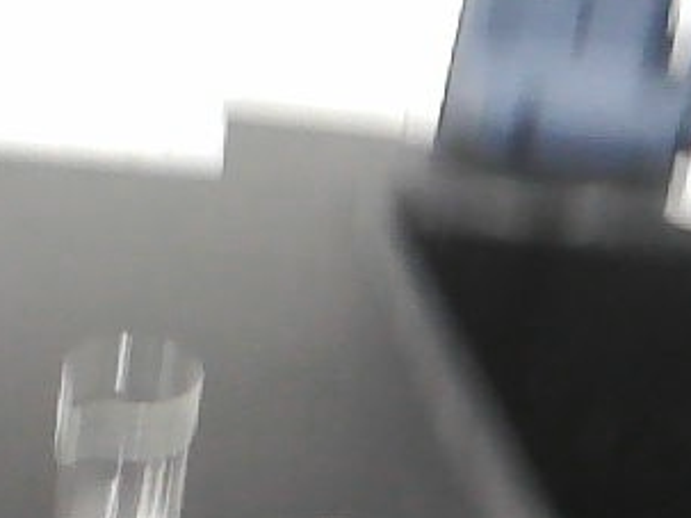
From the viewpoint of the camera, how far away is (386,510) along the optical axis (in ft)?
1.48

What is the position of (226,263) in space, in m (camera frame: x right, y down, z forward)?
(-0.068, 0.002, 0.651)

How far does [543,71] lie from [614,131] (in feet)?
0.30

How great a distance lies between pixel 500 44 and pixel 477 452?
50.0 cm

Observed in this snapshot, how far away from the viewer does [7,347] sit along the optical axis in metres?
0.52

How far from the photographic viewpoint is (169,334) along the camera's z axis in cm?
55.7

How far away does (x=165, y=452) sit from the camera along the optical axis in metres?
0.37

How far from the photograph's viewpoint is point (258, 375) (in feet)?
1.76

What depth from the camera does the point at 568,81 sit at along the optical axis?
95.0 cm

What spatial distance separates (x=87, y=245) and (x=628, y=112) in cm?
46.4

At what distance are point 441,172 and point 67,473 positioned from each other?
0.54 metres

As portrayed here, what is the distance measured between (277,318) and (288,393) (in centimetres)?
7.9

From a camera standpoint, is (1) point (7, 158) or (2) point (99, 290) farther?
(1) point (7, 158)

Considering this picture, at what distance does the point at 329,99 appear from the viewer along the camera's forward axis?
95.7 cm

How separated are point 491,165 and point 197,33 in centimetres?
25.6

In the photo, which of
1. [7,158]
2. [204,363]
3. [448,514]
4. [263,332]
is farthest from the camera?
[7,158]

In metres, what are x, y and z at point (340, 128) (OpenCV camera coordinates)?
(-0.005, -0.105, 0.929)

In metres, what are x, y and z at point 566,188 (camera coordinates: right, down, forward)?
(0.162, -0.052, 0.874)

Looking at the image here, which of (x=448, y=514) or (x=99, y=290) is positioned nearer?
(x=448, y=514)

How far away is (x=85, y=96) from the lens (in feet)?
2.57

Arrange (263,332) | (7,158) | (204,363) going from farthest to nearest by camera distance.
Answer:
(7,158), (263,332), (204,363)

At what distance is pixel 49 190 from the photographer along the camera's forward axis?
70.6 cm
